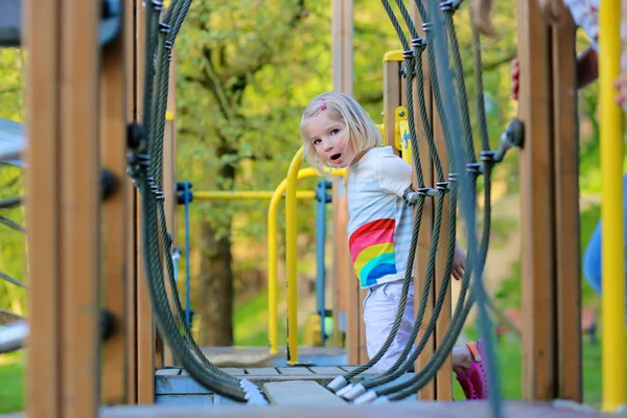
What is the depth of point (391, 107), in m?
4.55
